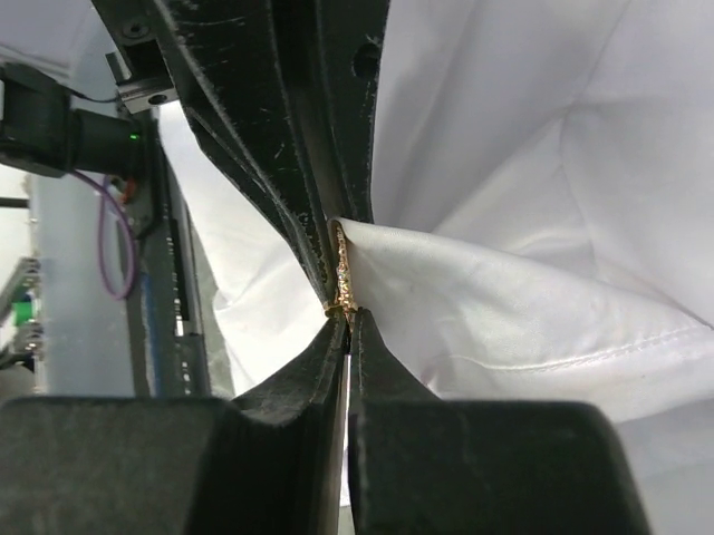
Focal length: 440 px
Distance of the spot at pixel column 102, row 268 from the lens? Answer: Approximately 55.5 centimeters.
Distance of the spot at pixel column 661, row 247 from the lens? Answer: Approximately 15.8 centimeters.
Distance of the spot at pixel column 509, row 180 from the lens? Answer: Approximately 20.1 centimeters.
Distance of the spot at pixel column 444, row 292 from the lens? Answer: Approximately 14.1 centimeters.
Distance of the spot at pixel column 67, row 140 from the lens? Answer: Approximately 42.0 centimeters.
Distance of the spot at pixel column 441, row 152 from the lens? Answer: Approximately 22.6 centimeters.
